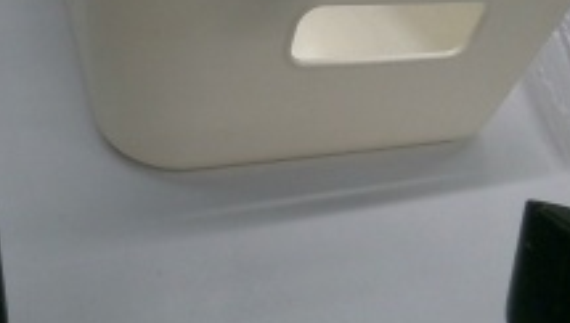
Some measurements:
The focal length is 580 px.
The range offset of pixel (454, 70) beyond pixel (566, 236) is 13.9 cm.
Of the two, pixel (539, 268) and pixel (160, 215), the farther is pixel (160, 215).
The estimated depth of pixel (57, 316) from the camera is 16.7 cm.
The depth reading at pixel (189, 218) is 20.8 cm.
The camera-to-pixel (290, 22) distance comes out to 18.2 cm.
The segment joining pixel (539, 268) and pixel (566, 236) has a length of 0.8 cm.
